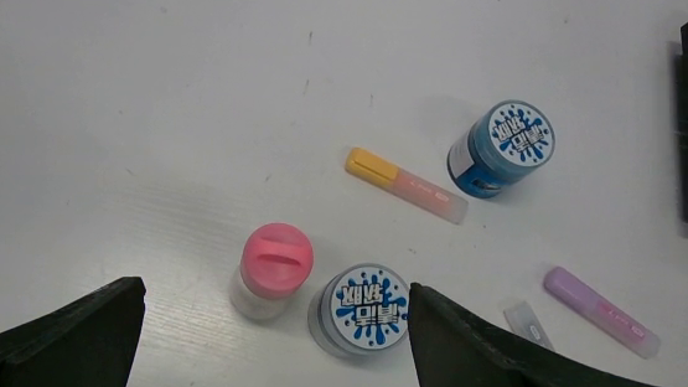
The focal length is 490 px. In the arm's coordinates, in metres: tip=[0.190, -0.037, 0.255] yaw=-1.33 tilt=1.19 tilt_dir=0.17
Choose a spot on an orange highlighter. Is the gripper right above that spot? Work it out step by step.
Orange highlighter: pixel (362, 165)
Where the gripper would land: (228, 352)
Offset right in the picture ~ 0.108 m
Offset up in the picture ~ 0.162 m
Picture right, in the arm's axes = (cos(yaw), sin(yaw)) = (cos(-1.33), sin(-1.33)) = (0.238, -0.971)
Picture up, in the arm's axes = (-sin(yaw), cos(yaw)) = (0.971, 0.238)
Move = offset right * picture right + offset up * picture up = 0.108 * (0.238, -0.971) + 0.162 * (0.971, 0.238) = (0.183, -0.066) m
New position = tip + move = (0.190, -0.037) + (0.183, -0.066) = (0.373, -0.103) m
Length of the move = sqrt(0.183**2 + (-0.066)**2) = 0.195 m
Lined up (within 0.02 m)? 0.195 >= 0.02, so no
